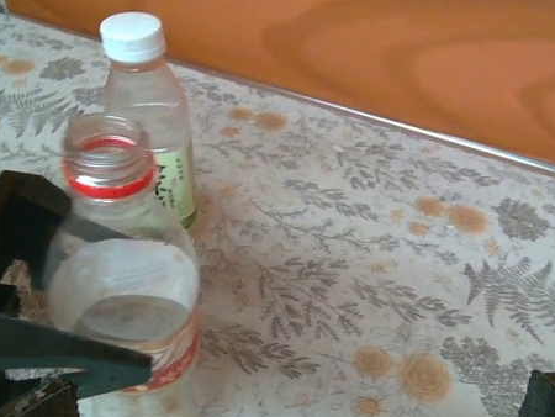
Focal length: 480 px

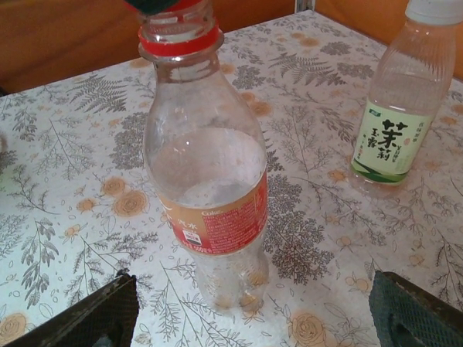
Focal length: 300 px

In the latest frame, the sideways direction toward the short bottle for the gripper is right.
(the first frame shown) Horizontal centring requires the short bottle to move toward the right.
